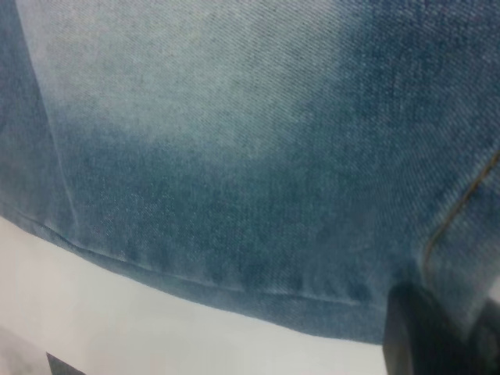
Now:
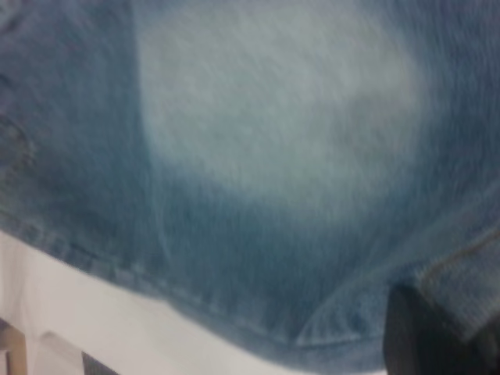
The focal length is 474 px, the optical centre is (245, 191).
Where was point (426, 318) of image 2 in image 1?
on the gripper
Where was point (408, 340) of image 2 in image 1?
on the gripper
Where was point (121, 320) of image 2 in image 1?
[37, 295]
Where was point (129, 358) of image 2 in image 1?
[50, 334]
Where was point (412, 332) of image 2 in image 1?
on the gripper
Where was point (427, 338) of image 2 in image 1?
on the gripper
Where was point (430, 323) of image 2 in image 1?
on the gripper
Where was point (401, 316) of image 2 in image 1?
on the gripper
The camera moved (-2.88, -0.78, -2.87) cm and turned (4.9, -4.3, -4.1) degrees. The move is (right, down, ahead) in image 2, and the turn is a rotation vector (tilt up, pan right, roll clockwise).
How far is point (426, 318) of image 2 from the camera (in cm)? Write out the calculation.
In image 1: it moves with the camera, so can't triangulate
Depth: about 10.5 cm
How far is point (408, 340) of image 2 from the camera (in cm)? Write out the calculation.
In image 1: it moves with the camera, so can't triangulate
Depth: about 10.0 cm
